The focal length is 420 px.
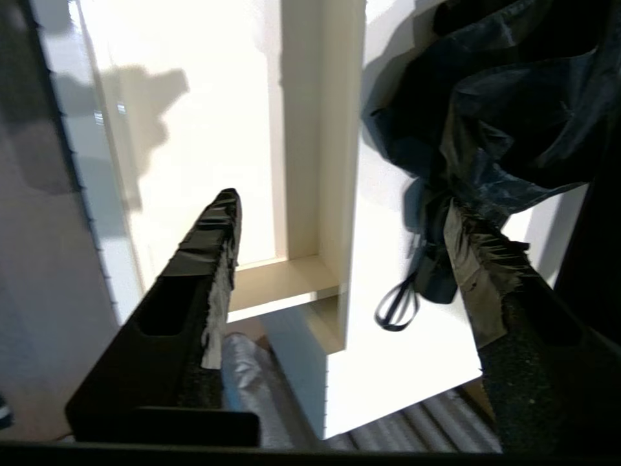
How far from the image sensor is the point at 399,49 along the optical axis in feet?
0.887

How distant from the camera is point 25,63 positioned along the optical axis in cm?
52.6

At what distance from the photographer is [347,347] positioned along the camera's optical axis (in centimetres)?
39.5

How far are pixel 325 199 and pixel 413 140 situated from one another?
162 millimetres

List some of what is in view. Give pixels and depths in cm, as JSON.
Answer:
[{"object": "umbrella", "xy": [512, 110], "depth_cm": 22.7}, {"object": "drawer", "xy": [182, 129], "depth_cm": 36.3}]

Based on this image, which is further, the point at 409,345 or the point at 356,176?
the point at 409,345

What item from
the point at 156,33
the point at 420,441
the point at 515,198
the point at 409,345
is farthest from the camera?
the point at 420,441

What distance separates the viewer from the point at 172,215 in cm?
39.6

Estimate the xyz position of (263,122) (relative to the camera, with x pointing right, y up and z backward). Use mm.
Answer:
(-44, 104, -388)

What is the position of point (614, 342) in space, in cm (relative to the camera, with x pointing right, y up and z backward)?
(38.9, -14.0, -52.6)

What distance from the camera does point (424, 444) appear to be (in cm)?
71.2

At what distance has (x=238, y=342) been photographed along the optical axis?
85.7cm

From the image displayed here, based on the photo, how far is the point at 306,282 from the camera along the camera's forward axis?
0.442 m

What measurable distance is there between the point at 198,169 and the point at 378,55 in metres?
0.198

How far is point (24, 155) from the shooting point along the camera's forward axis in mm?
567

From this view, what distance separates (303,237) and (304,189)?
0.192ft

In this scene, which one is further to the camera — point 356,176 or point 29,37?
point 29,37

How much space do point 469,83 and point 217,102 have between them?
0.734 feet
